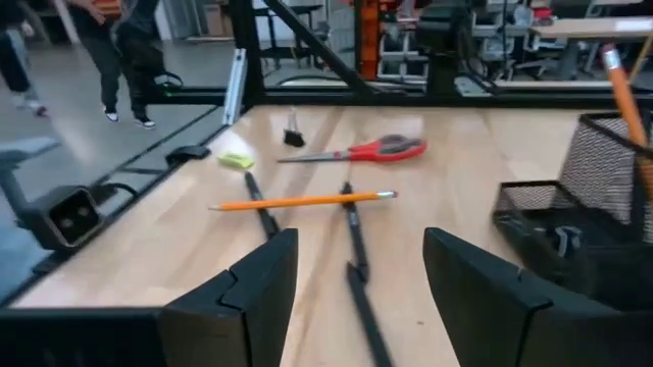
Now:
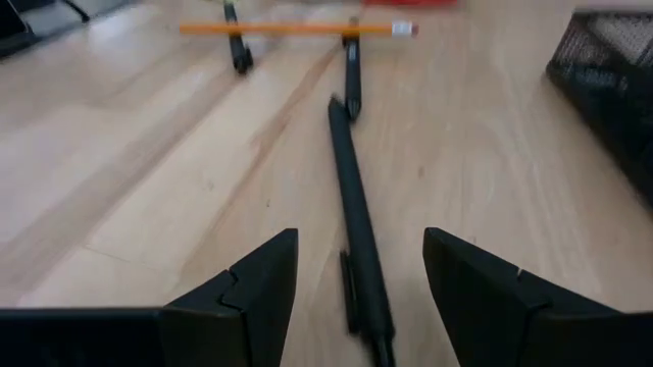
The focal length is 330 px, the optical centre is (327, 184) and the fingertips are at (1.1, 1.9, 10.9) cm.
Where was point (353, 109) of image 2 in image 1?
[365, 273]
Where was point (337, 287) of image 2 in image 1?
out of view
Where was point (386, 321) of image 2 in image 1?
out of view
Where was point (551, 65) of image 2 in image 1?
[493, 215]
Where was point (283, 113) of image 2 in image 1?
[313, 279]
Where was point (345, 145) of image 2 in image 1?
[363, 300]
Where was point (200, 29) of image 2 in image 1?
[236, 206]
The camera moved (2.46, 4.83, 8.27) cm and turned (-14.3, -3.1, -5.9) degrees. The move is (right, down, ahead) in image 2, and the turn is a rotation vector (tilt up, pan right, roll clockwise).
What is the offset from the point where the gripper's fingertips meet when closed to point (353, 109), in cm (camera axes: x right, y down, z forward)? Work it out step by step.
Same point in image 1: (365, 273)
Lens distortion: small
Corrected for the turn = (365, 273) rotated by (14.3, 3.1, 5.9) degrees = (377, 193)
Parallax in y = 193 − 109 = 84 px
Pixels from centre = 193 − 184 = 9 px
Depth = (focal length × move down − pixels from centre × move ahead) / parallax = (330 × 4.83 − 9 × 8.27) / 84 = (1593.9 − 74.43) / 84 = 1519.47 / 84 = 18.1 cm
Right of the camera = (x − centre x) × depth / focal length = (353 − 327) × 18.1 / 330 = 1.4 cm
Down from the camera = (y − centre y) × depth / focal length = (109 − 184) × 18.1 / 330 = -4.1 cm
From the fingertips = (right, down, depth) − fingertips = (1.4, -4.1, 18.1) − (1.1, 1.9, 10.9) = (0.3, -6.0, 7.2) cm
Between the fingers? no
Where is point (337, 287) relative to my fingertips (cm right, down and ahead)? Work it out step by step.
Same point in image 1: out of view, so can't triangulate
Depth by eye ≈ 11.3 cm
Right of the camera = (x − centre x) × depth / focal length = (337 − 327) × 11.3 / 330 = 0.3 cm
Down from the camera = (y − centre y) × depth / focal length = (287 − 184) × 11.3 / 330 = 3.5 cm
From the fingertips = (right, down, depth) − fingertips = (0.3, 3.5, 11.3) − (1.1, 1.9, 10.9) = (-0.8, 1.6, 0.4) cm
Between the fingers? maybe
